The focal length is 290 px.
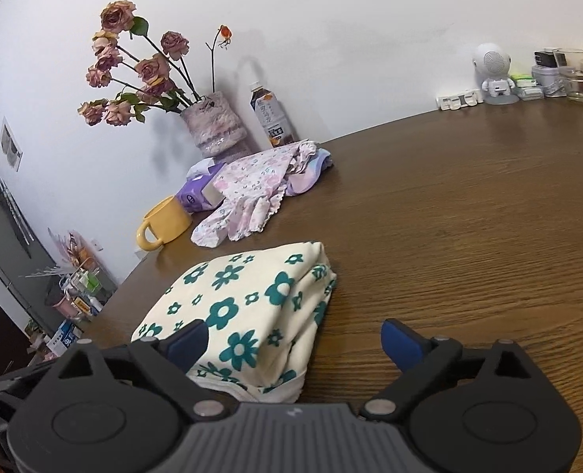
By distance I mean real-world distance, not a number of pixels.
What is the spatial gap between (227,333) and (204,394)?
0.115 metres

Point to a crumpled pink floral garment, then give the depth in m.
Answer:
(254, 182), 0.542 m

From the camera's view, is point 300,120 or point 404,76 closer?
point 404,76

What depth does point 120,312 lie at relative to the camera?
45.5 cm

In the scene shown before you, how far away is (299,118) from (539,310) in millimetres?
697

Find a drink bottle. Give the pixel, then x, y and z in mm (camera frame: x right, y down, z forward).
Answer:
(271,115), at (-48, -293, 666)

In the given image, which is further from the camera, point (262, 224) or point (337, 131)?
point (337, 131)

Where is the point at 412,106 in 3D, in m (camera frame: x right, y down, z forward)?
(0.284, -0.311, 0.603)

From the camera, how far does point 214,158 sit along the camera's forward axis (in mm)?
726

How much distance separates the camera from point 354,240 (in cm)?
31.2

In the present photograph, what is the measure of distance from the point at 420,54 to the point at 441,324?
0.610 m

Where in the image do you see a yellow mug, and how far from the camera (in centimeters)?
[167, 221], 61.7 centimeters

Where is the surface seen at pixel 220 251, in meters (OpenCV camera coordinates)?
(-0.110, 0.023, 0.448)

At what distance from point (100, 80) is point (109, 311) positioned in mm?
579

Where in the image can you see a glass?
(576,76)

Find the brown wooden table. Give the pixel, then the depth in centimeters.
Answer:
(474, 229), 23.3 centimeters

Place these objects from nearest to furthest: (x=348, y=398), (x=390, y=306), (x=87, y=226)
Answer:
(x=348, y=398), (x=390, y=306), (x=87, y=226)

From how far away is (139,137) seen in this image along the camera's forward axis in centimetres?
93.1

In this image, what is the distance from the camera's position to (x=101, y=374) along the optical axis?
0.184 feet

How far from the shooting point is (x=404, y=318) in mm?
199

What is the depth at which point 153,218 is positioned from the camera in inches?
23.86

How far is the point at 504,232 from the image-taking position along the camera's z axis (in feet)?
0.688
